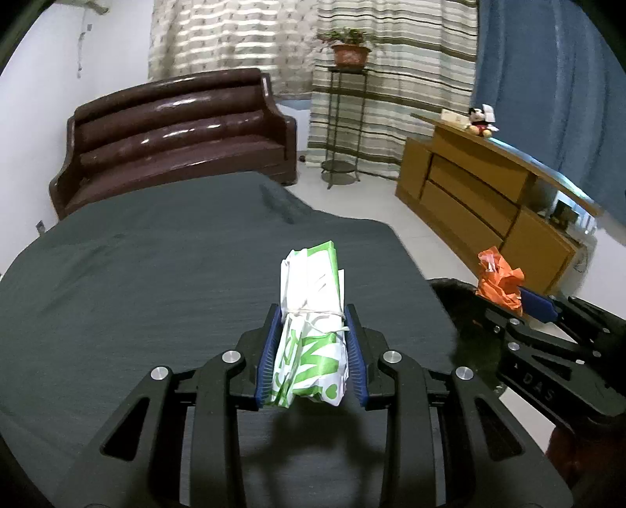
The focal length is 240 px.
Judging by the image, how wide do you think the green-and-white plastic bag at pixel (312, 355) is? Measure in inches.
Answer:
I'd put it at 1 inch.
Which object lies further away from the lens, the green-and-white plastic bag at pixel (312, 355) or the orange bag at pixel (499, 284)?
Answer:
That would be the orange bag.
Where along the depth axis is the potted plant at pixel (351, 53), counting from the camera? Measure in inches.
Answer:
The camera is 47 inches from the potted plant at pixel (351, 53).
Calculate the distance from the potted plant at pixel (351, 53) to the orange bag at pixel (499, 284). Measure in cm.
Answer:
Somewhere around 172 centimeters.
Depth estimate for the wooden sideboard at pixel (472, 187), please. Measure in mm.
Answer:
I'd say 996 millimeters.
